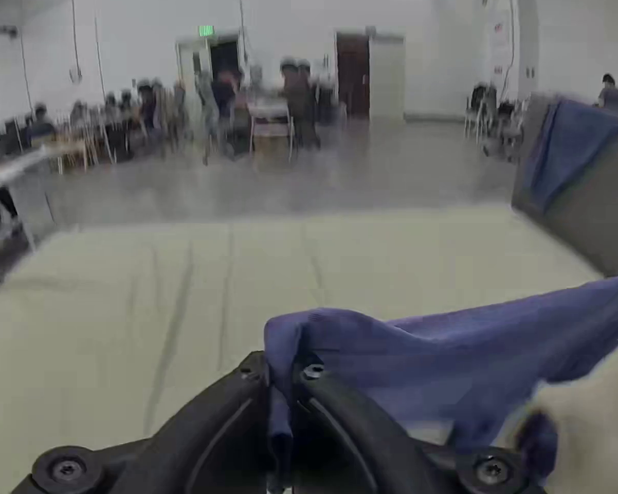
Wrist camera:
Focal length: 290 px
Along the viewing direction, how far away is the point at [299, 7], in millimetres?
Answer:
about 4970 millimetres
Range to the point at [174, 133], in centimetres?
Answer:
about 435.2 centimetres
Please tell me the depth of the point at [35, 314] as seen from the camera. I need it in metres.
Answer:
about 0.531 metres
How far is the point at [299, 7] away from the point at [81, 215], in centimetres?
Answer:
about 599.7 centimetres
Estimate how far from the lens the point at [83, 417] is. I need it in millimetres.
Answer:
about 355 millimetres
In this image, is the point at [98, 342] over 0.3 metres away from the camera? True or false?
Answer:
true
